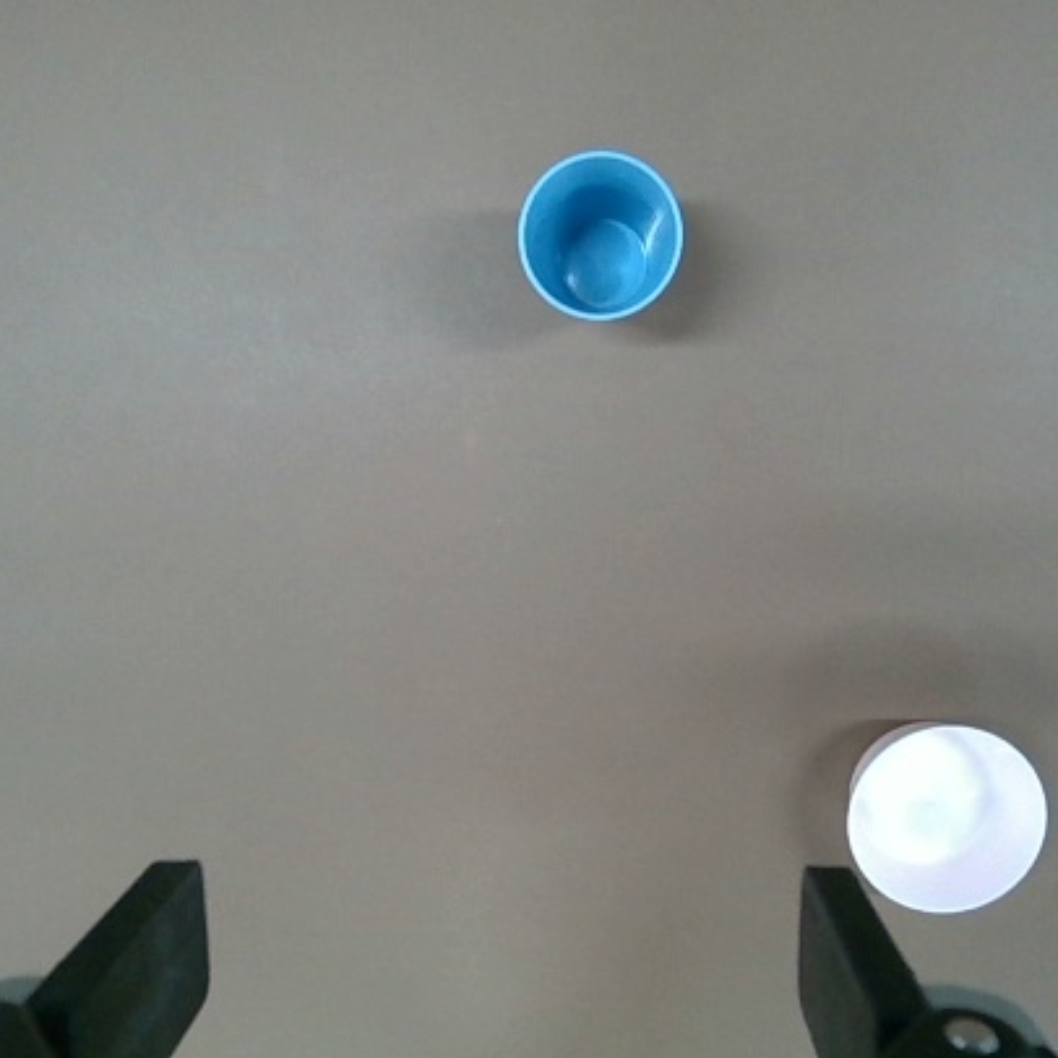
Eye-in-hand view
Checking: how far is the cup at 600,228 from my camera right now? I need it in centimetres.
60.1
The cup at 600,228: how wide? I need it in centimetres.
8.7
